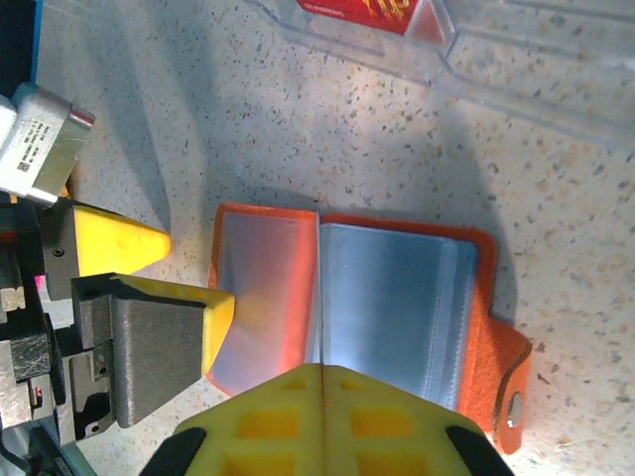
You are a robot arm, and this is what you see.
How far does the spot at column 552, row 223 lie from the point of view of this shot, in mm? A rough figure will do.
Answer:
Around 126 millimetres.
What depth would a depth sensor at the camera report for the dark card at column 319, row 297, in mm? A rough figure will do.
Answer:
The depth is 183 millimetres.
Tell me if the table at column 149, row 119 is nearer to the camera than 150 millimetres. (yes/no)
Answer:
No.
